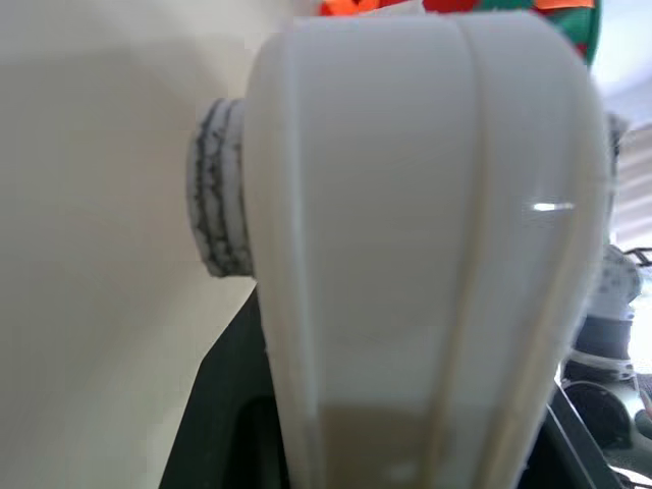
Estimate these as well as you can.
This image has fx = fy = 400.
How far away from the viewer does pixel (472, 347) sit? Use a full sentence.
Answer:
From where the picture was taken, pixel (472, 347) is about 0.060 metres away.
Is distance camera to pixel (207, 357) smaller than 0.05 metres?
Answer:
no
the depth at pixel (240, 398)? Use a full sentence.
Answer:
Seen from the camera, pixel (240, 398) lies at a depth of 0.061 metres.
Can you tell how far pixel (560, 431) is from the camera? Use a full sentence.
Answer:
The picture puts pixel (560, 431) at a depth of 0.065 metres.
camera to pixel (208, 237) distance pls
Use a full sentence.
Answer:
The depth of pixel (208, 237) is 0.062 metres.
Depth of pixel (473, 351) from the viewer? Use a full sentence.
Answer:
By my estimate, pixel (473, 351) is 0.060 metres from the camera.
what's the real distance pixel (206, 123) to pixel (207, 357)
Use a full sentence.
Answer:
The vector from pixel (206, 123) to pixel (207, 357) has a length of 0.039 metres.
